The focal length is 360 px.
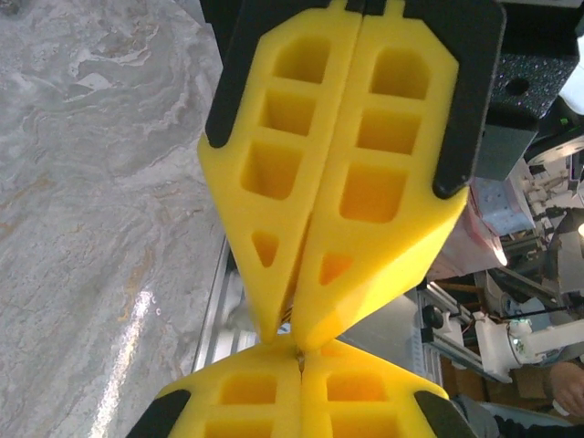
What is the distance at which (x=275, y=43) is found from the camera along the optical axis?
0.072 metres

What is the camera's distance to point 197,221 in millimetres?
421

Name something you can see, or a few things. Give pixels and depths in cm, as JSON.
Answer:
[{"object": "key", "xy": [299, 359], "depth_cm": 7.5}, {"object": "padlock", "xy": [286, 318], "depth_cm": 6.8}]

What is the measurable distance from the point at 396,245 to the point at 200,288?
36.1cm

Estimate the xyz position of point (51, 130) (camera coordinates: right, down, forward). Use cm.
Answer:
(-22.9, -8.3, 33.0)

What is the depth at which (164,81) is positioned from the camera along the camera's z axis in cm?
45.7

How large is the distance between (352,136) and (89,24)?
18.25 inches

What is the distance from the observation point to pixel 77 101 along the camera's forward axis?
0.359 meters

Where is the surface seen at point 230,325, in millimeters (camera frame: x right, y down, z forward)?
(-75, 120, 406)

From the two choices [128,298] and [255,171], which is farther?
[128,298]

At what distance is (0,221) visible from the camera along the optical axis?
0.914 ft

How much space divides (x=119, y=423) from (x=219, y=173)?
1.030 feet

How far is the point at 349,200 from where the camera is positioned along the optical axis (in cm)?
7.2

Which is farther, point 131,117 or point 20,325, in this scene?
point 131,117

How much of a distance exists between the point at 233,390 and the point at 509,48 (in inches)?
4.10

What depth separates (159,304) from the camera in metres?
0.352

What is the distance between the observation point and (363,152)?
65mm
